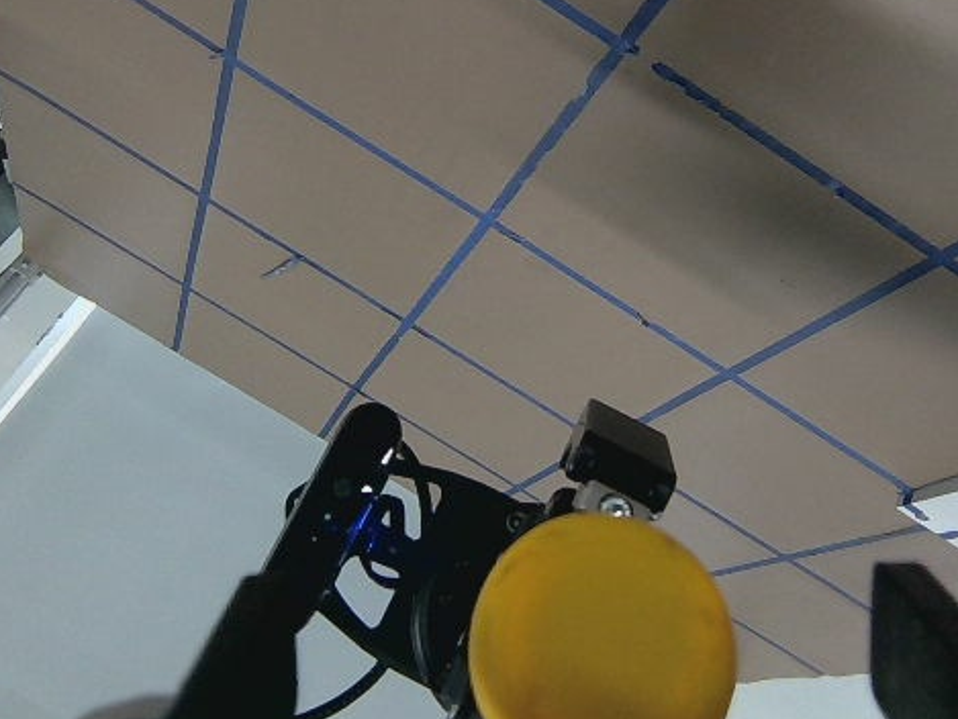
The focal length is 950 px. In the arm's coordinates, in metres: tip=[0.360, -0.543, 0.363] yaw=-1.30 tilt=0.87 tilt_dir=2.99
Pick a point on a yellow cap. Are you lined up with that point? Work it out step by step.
Yellow cap: at (599, 624)
Going straight down, the gripper lands: above the image
Gap right in the image ≈ 0.007 m
Gap up in the image ≈ 0.027 m (measured in the arm's xy plane; from this camera angle, the point appears below the landing spot)
Image right, in the arm's axes = (cos(yaw), sin(yaw)) = (cos(-1.30), sin(-1.30)) = (0.267, -0.964)
Image up, in the arm's axes = (-sin(yaw), cos(yaw)) = (0.964, 0.267)
Move = gap right × image right + gap up × image up = 0.007 × (0.267, -0.964) + 0.027 × (0.964, 0.267) = (0.028, 0.000) m
Goal = tip + move = (0.360, -0.543) + (0.028, 0.000) = (0.388, -0.543) m
Length of the move = √(0.028² + 0.000²) = 0.028 m
Lined up (within 0.02 m)? 0.028 ≥ 0.02, so no
